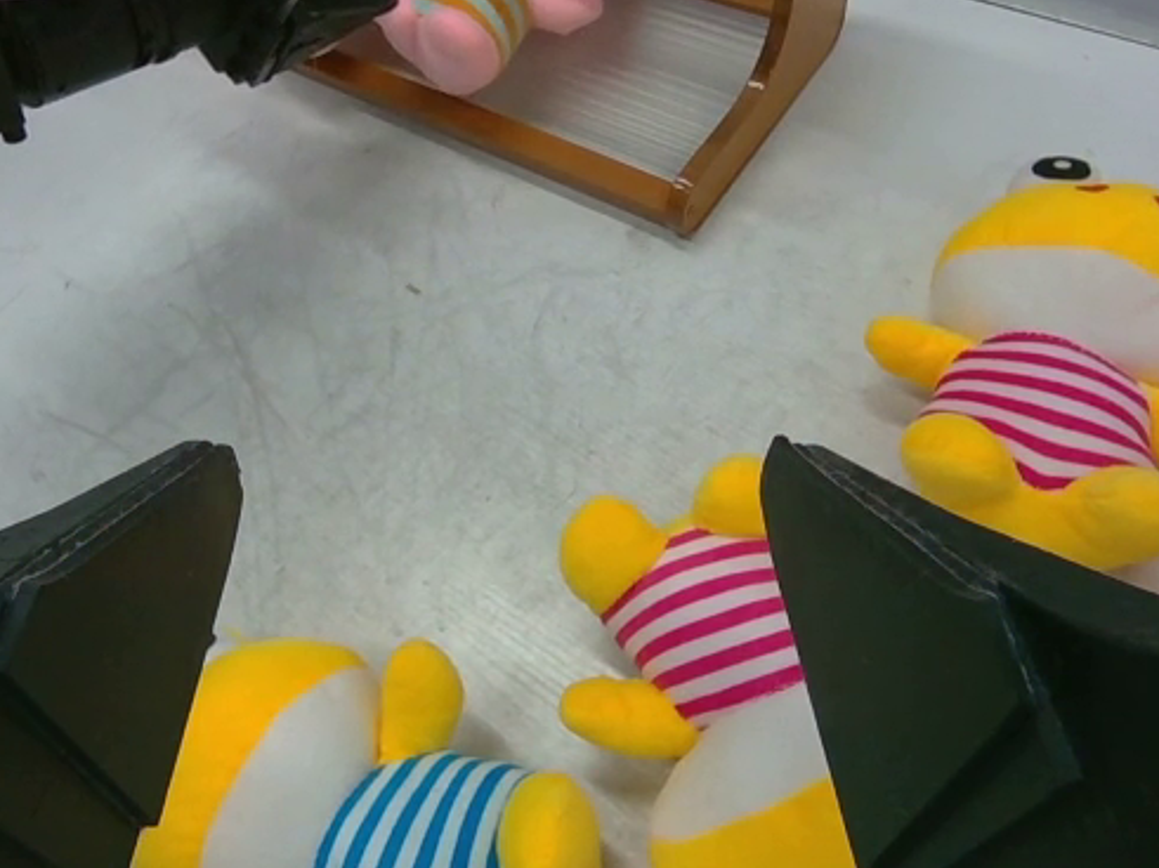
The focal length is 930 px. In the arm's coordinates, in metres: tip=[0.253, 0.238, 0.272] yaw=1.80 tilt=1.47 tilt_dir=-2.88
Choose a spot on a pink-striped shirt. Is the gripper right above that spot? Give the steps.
Pink-striped shirt: at (1053, 399)
Spot straight below the gripper: (627, 725)
Gap right in the image ≈ 0.170 m
Gap up in the image ≈ 0.107 m
Image right, in the arm's axes = (cos(yaw), sin(yaw)) = (cos(1.80), sin(1.80)) = (-0.227, 0.974)
Image up, in the arm's axes = (-sin(yaw), cos(yaw)) = (-0.974, -0.227)
Move = gap right × image right + gap up × image up = 0.170 × (-0.227, 0.974) + 0.107 × (-0.974, -0.227) = (-0.143, 0.141) m
Goal = tip + move = (0.253, 0.238) + (-0.143, 0.141) = (0.110, 0.379) m
Length of the move = √((-0.143)² + 0.141²) = 0.201 m
Lined up (within 0.02 m)? 0.201 ≥ 0.02, so no
